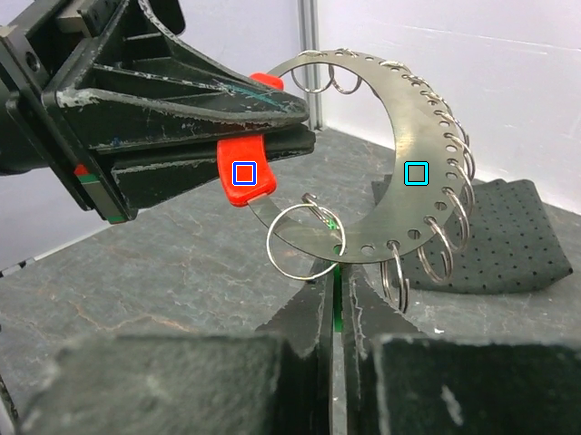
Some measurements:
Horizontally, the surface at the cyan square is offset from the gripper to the right.
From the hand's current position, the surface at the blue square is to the left.
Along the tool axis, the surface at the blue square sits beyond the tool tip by 1.4 centimetres.
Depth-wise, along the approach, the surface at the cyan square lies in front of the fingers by 1.7 centimetres.
